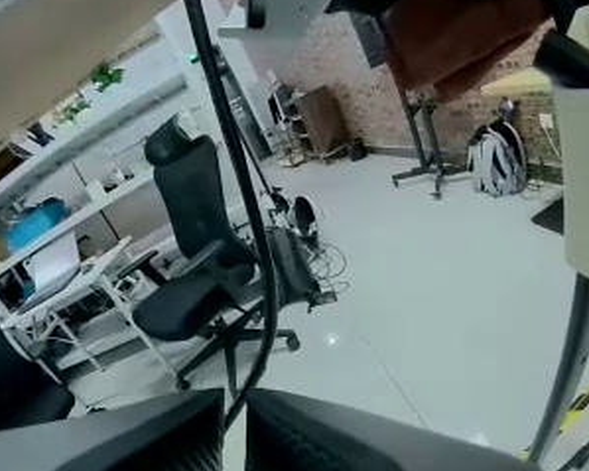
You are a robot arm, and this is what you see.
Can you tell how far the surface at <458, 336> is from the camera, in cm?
Roughly 86 centimeters from the viewpoint.
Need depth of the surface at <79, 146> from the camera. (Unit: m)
I'd say 1.42 meters.
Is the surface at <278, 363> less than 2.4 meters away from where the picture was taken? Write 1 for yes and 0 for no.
1
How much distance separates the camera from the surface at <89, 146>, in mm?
Close to 1561 millimeters.
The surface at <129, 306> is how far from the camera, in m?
That's 1.19 meters.
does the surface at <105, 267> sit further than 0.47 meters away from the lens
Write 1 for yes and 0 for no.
1
